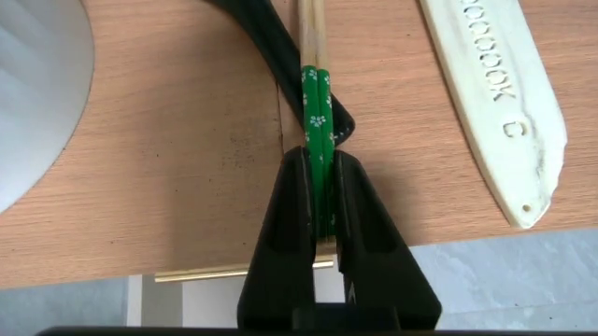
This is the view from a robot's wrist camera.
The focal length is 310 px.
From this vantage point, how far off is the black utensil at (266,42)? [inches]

Approximately 6.0 inches.

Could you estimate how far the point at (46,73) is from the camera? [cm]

Approximately 13.8 centimeters.

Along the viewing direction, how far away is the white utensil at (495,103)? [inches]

Approximately 5.7 inches.

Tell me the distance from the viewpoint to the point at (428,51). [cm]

Approximately 16.4 centimeters.

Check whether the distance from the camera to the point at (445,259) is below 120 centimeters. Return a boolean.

True

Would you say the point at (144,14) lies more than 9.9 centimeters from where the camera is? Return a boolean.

True

